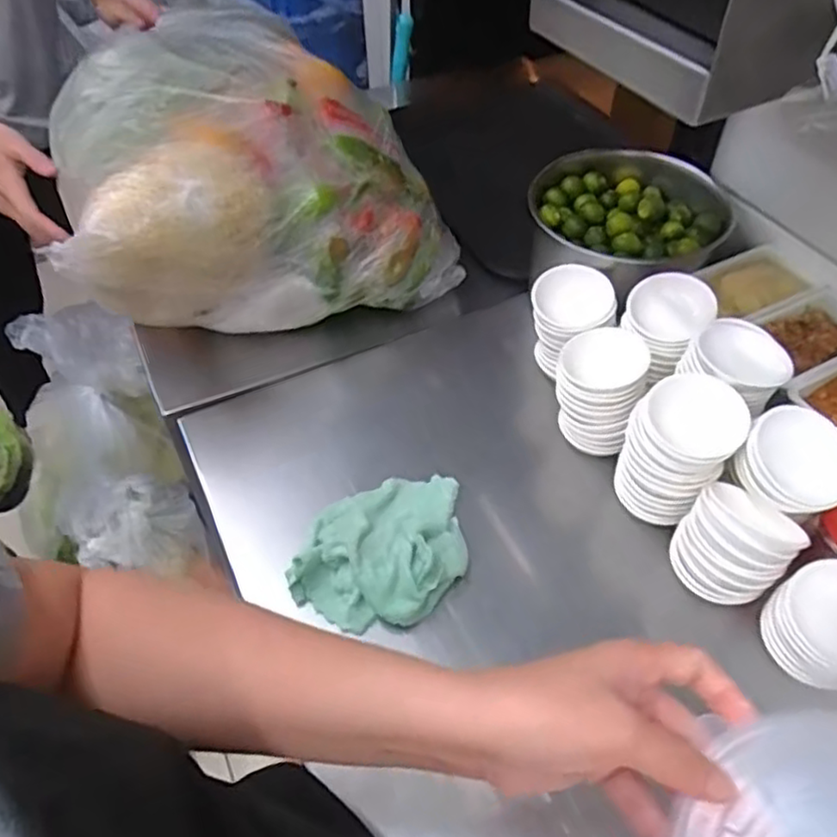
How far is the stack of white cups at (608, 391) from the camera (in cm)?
59.5
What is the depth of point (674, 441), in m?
0.510
